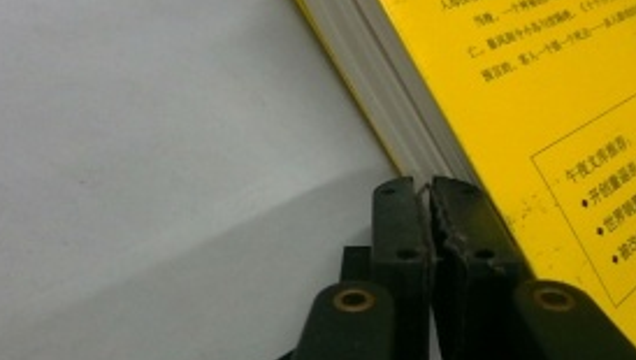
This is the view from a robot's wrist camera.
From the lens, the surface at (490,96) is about 0.09m away.
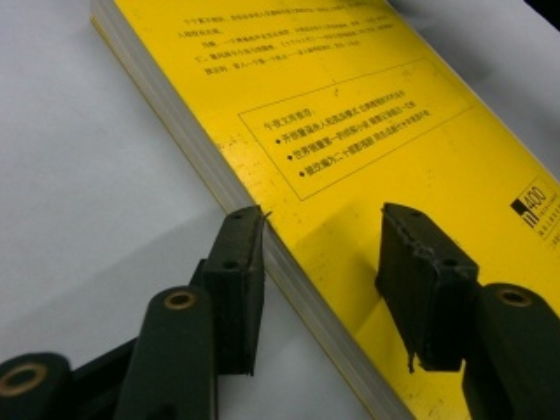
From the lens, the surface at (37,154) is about 0.11m away.
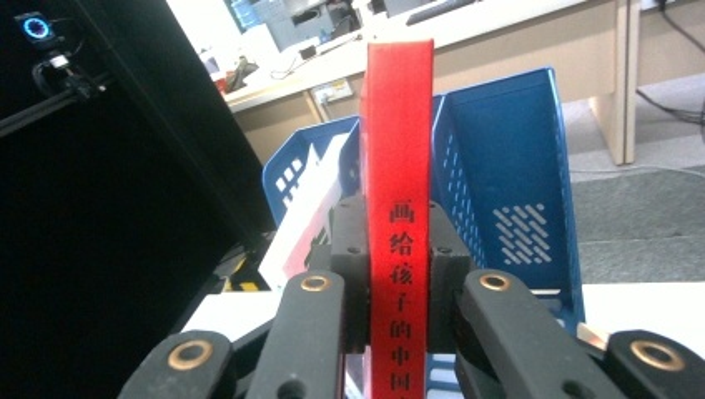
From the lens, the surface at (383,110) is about 0.07m away.
